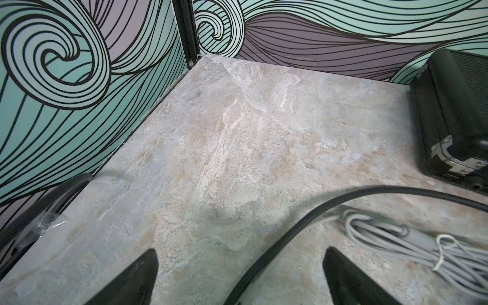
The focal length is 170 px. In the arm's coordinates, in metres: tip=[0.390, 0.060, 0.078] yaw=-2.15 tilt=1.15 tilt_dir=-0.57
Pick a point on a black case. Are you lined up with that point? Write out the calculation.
Black case: pixel (439, 117)
Where the gripper would land, going straight down: (242, 271)
Gap right in the picture: about 0.239 m
Gap up in the picture: about 0.141 m
Picture right, in the arm's axes = (cos(yaw), sin(yaw)) = (cos(-2.15), sin(-2.15)) = (-0.547, -0.837)
Picture up, in the arm's axes = (-sin(yaw), cos(yaw)) = (0.837, -0.547)
Move = gap right * picture right + gap up * picture up = 0.239 * (-0.547, -0.837) + 0.141 * (0.837, -0.547) = (-0.013, -0.277) m
New position = tip + move = (0.390, 0.060) + (-0.013, -0.277) = (0.377, -0.217) m
Distance to move = sqrt((-0.013)^2 + (-0.277)^2) = 0.277 m
Lined up (within 0.02 m)? 0.277 >= 0.02, so no
